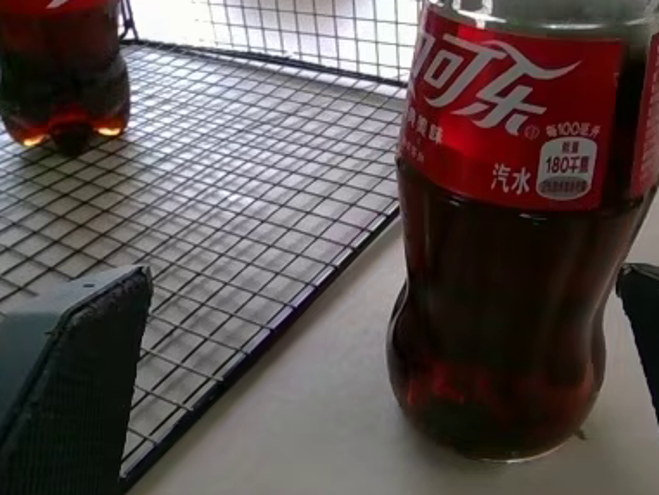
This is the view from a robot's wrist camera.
1. When you look at this picture and think about how far things are from the camera, which would you say is nearer, the surface at (203, 165) or the surface at (435, 374)?
1) the surface at (203, 165)
2) the surface at (435, 374)
2
2. I want to know how far the surface at (35, 186) is from the camera.
1) 11.5 in
2) 6.3 in
3) 21.1 in
1
3. Of the surface at (151, 156) and the surface at (289, 379), which is a longer way from the camera?
1) the surface at (289, 379)
2) the surface at (151, 156)
2
4. Please report the distance between the lens and the surface at (412, 201).
1) 4.1 in
2) 6.0 in
2
5. Between the surface at (203, 165) and the surface at (35, 186), how far is it?
1) 4.1 in
2) 5.9 in
3) 2.8 in
4) 8.4 in
3
6. Guess how far the surface at (255, 464) is from the lens.
1) 4.0 in
2) 7.0 in
2
7. How long would a straight line from the surface at (412, 201) to the surface at (151, 156) be?
1) 16.0 in
2) 7.7 in
3) 33.3 in
4) 3.7 in
2
8. how far apart the surface at (255, 464) and the surface at (435, 374)
1) 2.1 in
2) 0.5 in
3) 1.0 in
1
